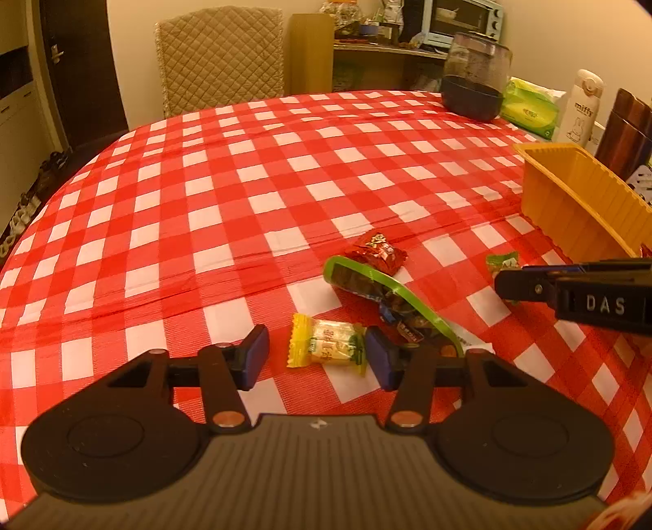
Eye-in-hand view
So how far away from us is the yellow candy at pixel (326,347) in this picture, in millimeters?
156 millimeters or so.
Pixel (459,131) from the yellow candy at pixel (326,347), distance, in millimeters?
Approximately 407 millimeters.
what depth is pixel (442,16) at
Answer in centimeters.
Pixel (442,16) sits about 84.6 centimeters away.
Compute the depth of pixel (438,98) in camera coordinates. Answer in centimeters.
Close to 53.2 centimeters.
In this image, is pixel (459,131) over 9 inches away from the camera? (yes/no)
Yes.
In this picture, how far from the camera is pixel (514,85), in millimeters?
The camera is 462 millimeters from pixel (514,85).
